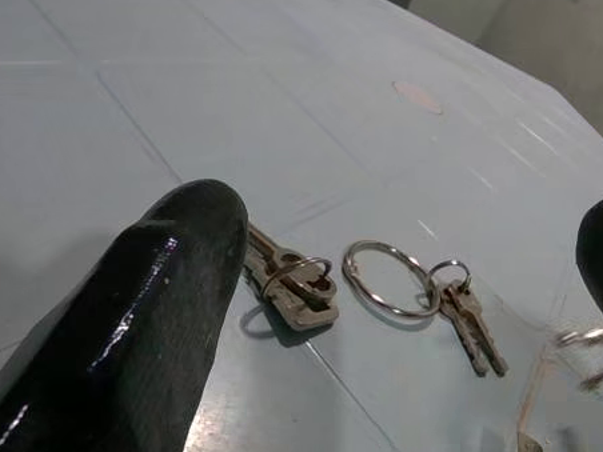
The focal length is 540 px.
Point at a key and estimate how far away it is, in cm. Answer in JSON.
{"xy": [459, 303], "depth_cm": 21.8}
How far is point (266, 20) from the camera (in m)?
0.420
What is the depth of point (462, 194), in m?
0.332
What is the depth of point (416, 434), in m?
0.159
